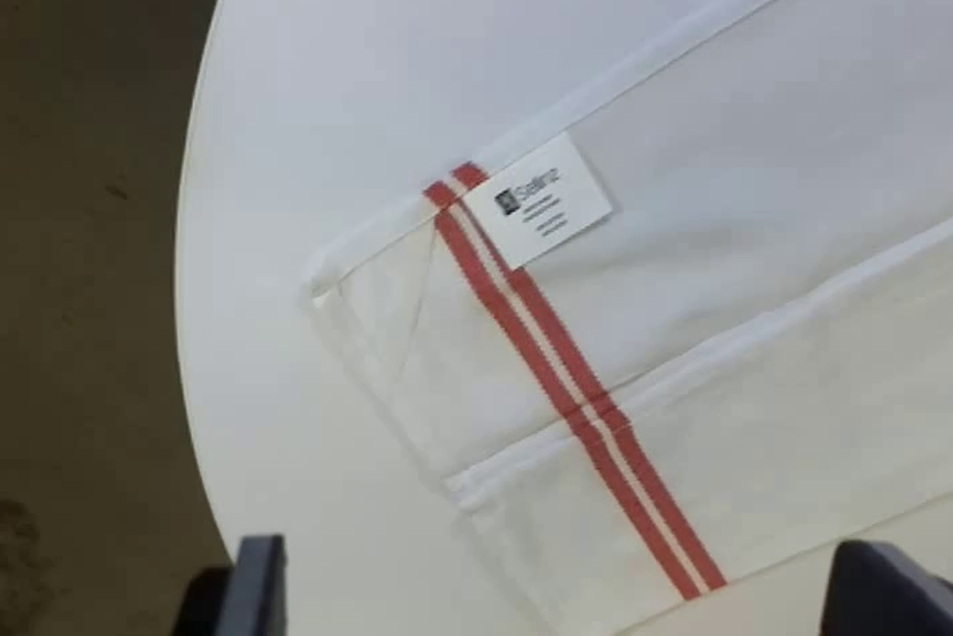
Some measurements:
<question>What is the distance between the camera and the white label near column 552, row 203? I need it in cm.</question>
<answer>42.9 centimeters</answer>
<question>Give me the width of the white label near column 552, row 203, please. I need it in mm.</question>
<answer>52 millimeters</answer>
